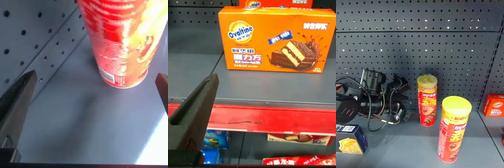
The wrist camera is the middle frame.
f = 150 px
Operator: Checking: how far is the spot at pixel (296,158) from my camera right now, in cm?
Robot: 45.0
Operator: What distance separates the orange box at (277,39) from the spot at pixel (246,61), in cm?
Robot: 6.3
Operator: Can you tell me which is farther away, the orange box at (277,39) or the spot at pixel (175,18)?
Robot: spot at pixel (175,18)
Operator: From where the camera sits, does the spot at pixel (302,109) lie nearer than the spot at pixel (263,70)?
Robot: Yes.
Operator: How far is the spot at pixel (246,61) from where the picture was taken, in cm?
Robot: 25.9
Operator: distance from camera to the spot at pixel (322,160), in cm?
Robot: 43.6
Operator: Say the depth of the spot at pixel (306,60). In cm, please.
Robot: 24.5
